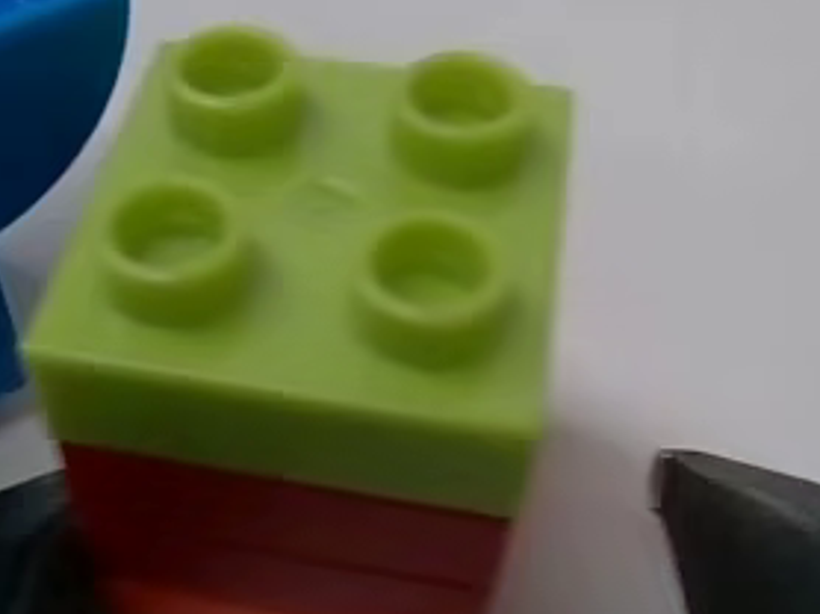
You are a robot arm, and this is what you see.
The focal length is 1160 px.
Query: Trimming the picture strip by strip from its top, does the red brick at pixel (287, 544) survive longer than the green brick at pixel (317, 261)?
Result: Yes.
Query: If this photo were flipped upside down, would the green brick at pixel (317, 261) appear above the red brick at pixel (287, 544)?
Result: No.
